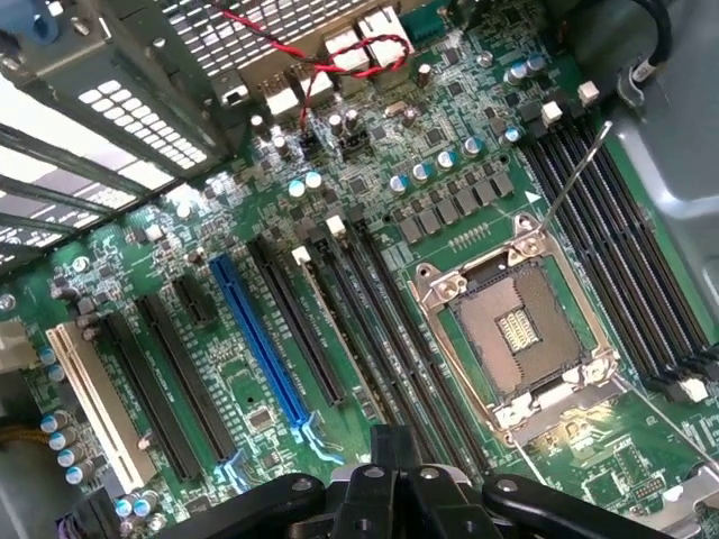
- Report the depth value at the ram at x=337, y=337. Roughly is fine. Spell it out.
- twenty-two centimetres
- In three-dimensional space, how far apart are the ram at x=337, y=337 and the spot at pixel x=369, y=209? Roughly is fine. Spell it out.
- seven centimetres
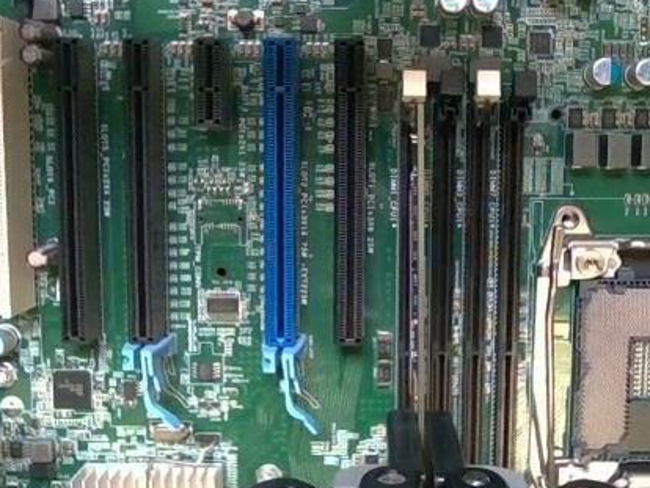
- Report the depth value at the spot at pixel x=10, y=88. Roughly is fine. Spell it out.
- eighteen centimetres
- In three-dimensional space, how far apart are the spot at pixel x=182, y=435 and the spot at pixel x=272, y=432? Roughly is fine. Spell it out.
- three centimetres
